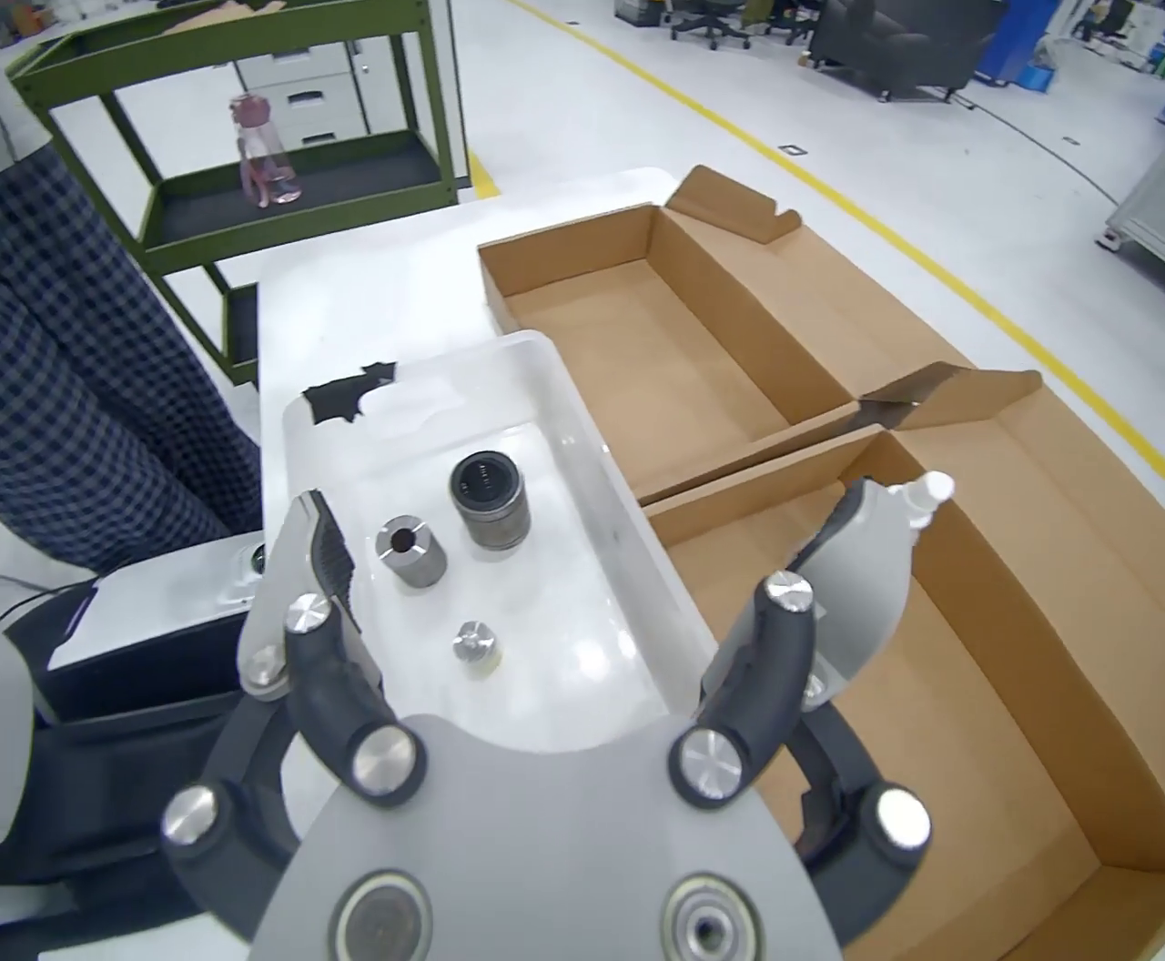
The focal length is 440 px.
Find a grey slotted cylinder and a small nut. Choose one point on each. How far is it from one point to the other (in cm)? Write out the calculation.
Grey slotted cylinder: pixel (411, 550), depth: about 29.5 cm
Small nut: pixel (479, 646), depth: about 27.0 cm
Gap across the image: about 7.5 cm
Depth gap = 29.5 - 27.0 = 2.5 cm
Distance = sqrt(gap across the image^2 + depth gap^2) = sqrt(7.5^2 + 2.5^2) = 7.9 cm
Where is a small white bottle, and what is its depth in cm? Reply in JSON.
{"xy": [926, 492], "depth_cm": 20.6}
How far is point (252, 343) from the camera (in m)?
1.088
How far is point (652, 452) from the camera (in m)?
0.385
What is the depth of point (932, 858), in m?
0.226
